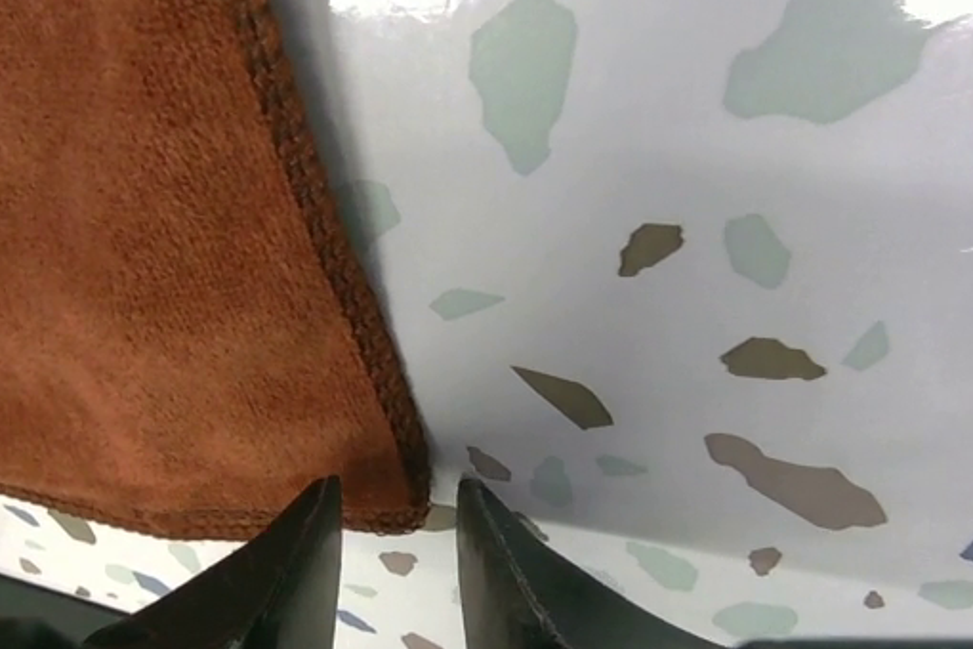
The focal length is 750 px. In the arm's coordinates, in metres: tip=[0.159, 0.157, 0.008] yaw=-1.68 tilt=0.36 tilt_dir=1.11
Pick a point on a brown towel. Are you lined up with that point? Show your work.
Brown towel: pixel (73, 289)
Spot straight below the gripper: (400, 491)
Gap right in the image: about -0.062 m
Gap up in the image: about 0.037 m
Image right, in the arm's axes = (cos(yaw), sin(yaw)) = (cos(-1.68), sin(-1.68)) = (-0.109, -0.994)
Image up, in the arm's axes = (-sin(yaw), cos(yaw)) = (0.994, -0.109)
Move = gap right * image right + gap up * image up = -0.062 * (-0.109, -0.994) + 0.037 * (0.994, -0.109) = (0.044, 0.058) m
New position = tip + move = (0.159, 0.157) + (0.044, 0.058) = (0.203, 0.215) m
Distance to move = sqrt(0.044^2 + 0.058^2) = 0.073 m
Lined up (within 0.02 m)? 0.073 >= 0.02, so no
